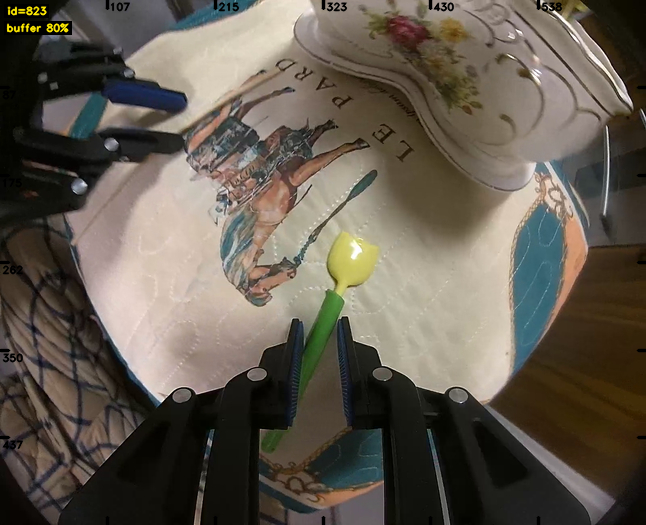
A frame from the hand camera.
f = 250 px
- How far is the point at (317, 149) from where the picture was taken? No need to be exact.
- In camera coordinates, the point at (317, 149) has a depth of 13 cm.
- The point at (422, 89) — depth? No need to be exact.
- The range from the camera to the point at (422, 89) is 10 cm.
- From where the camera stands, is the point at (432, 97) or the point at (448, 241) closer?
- Of the point at (432, 97) and the point at (448, 241), nearest the camera position is the point at (432, 97).
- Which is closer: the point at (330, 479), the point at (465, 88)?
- Depth-wise, of the point at (330, 479) and the point at (465, 88), the nearer is the point at (465, 88).
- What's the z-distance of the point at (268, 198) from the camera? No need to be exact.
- Judging by eye, the point at (268, 198) is 13 cm from the camera.
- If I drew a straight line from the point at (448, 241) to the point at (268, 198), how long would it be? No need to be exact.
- The vector from the point at (448, 241) to the point at (268, 198) has a length of 10 cm.
